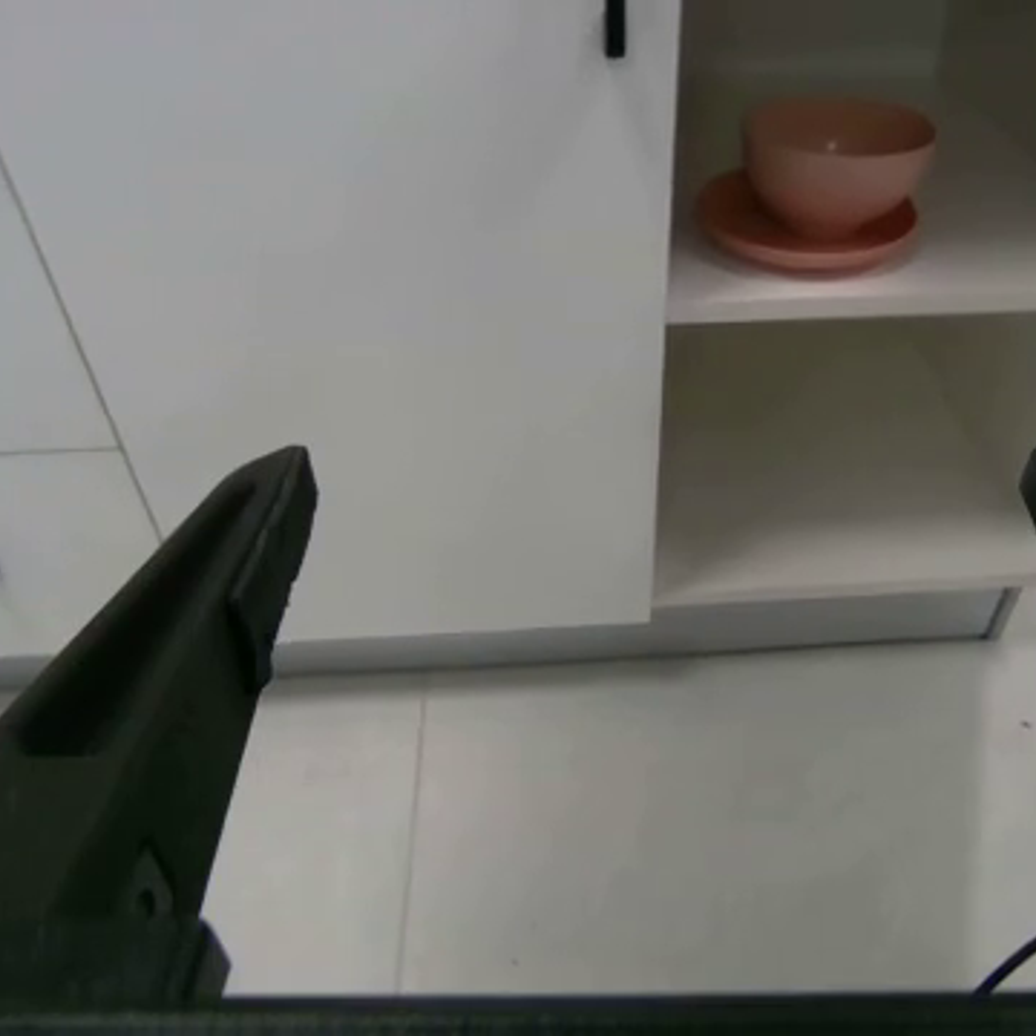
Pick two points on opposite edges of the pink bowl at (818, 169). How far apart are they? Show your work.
Physical size ≈ 12.4 cm
Edges: (746, 169), (925, 169)
Size in pixels = 925 − 746 = 179 px
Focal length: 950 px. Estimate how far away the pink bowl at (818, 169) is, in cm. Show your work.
Depth = focal length × physical size ÷ size in pixels = 950 × 12.4 ÷ 179 = 65.8 cm
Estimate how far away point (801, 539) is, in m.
0.872
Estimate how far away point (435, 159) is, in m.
0.545
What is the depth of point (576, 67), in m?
0.519
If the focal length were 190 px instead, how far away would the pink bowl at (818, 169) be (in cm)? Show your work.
Depth = focal length × physical size ÷ size in pixels = 190 × 12.4 ÷ 179 = 13.2 cm
